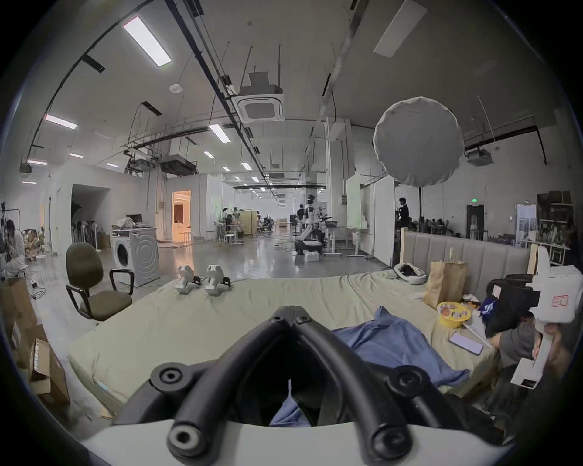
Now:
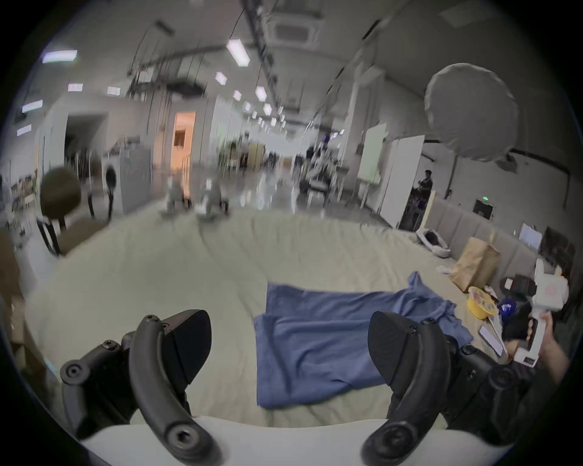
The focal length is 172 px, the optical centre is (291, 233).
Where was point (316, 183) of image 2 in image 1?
[310, 241]
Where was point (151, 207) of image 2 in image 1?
[168, 286]
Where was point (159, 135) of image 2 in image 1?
[159, 211]
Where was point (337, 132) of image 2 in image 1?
[323, 186]
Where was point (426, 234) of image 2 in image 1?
[402, 268]
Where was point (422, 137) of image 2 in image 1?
[391, 176]
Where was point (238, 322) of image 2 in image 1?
hidden
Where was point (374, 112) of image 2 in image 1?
[349, 161]
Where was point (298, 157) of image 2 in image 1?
[292, 216]
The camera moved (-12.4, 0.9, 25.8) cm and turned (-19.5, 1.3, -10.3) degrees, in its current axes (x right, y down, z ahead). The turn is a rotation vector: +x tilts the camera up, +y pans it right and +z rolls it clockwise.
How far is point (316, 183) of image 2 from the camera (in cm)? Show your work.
In image 1: (310, 241)
Lens distortion: small
With the camera's turn undone = (310, 241) rotated by (19.5, -1.3, 10.3) degrees = (310, 184)
Disparity in x = 310 − 316 = -6 px, too small to triangulate
Depth by eye ≈ 398.1 cm
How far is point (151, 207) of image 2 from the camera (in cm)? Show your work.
In image 1: (168, 286)
Lens distortion: too large to triangulate
Depth by eye ≈ 76.3 cm
